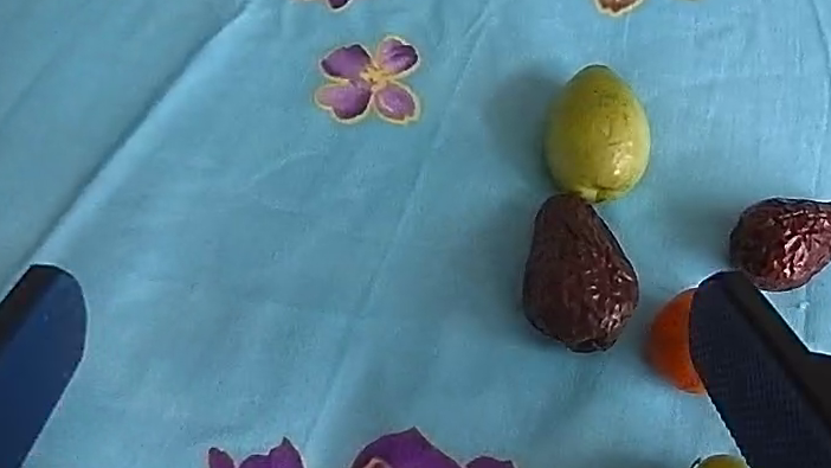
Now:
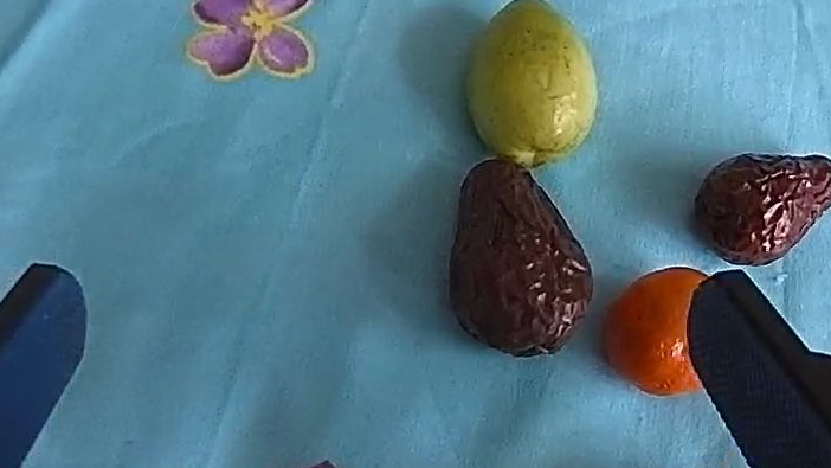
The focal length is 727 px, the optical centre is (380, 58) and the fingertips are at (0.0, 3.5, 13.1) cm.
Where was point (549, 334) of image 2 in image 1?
[601, 328]
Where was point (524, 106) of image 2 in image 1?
[590, 152]
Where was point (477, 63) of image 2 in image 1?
[553, 118]
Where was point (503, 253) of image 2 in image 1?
[566, 263]
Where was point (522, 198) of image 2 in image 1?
[584, 223]
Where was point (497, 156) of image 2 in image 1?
[566, 192]
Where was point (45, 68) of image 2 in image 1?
[194, 105]
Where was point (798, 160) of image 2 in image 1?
[819, 204]
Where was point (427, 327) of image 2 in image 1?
[503, 326]
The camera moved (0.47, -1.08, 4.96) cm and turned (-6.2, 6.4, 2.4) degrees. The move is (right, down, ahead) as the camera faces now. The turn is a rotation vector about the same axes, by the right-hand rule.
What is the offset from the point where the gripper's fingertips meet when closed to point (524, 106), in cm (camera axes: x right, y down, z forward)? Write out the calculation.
In image 1: (590, 152)
Lens distortion: small
Without the rotation = (590, 152) rotated by (6.2, -6.4, -2.4) degrees = (505, 64)
Parallax in y = 64 - 106 = -42 px
Pixels from centre = 64 - 58 = 6 px
Depth = (focal length * move down - pixels from centre * move ahead) / parallax = (727 * (-1.08) - 6 * 4.96) / (-42) = (-785.16 - 29.76) / (-42) = -814.92 / (-42) = 19.4 cm
Right of the camera = (x - centre x) * depth / focal length = (524 - 380) * 19.4 / 727 = 3.8 cm
Down from the camera = (y - centre y) * depth / focal length = (106 - 58) * 19.4 / 727 = 1.3 cm
Offset = (right, down, depth) - fingertips = (3.8, 1.3, 19.4) - (0.0, 3.5, 13.1) = (3.8, -2.2, 6.3) cm
Between the fingers? no
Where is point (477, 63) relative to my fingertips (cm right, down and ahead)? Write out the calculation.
In image 1: (553, 118)
Lens distortion: small
Without the rotation = (553, 118) rotated by (6.2, -6.4, -2.4) degrees = (469, 33)
Parallax in y = 33 - 63 = -30 px
Pixels from centre = 33 - 58 = -25 px
Depth = (focal length * move down - pixels from centre * move ahead) / parallax = (727 * (-1.08) - (-25) * 4.96) / (-30) = (-785.16 - (-124)) / (-30) = -661.16 / (-30) = 22.0 cm
Right of the camera = (x - centre x) * depth / focal length = (477 - 380) * 22.0 / 727 = 2.9 cm
Down from the camera = (y - centre y) * depth / focal length = (63 - 58) * 22.0 / 727 = 0.2 cm
Offset = (right, down, depth) - fingertips = (2.9, 0.2, 22.0) - (0.0, 3.5, 13.1) = (2.9, -3.3, 8.9) cm
Between the fingers? no
